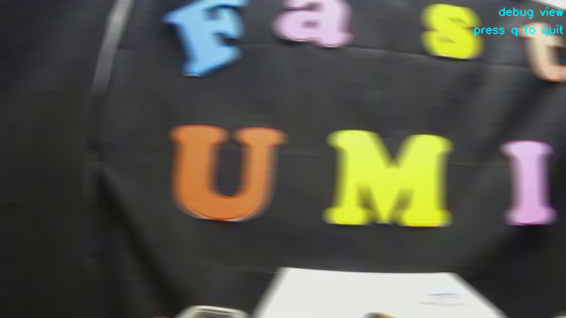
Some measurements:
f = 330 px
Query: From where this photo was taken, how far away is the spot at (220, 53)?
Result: It's roughly 89.9 cm from the lens.
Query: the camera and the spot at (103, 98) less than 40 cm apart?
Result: No
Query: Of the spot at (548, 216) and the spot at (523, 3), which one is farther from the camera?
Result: The spot at (523, 3) is further away.
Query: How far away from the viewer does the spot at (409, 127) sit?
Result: I'd say 82.9 cm.
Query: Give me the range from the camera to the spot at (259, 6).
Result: Depth: 91.5 cm.
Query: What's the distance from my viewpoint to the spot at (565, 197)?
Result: It's roughly 70.0 cm from the lens.
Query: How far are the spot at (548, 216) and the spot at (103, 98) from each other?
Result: That's roughly 143.9 cm.
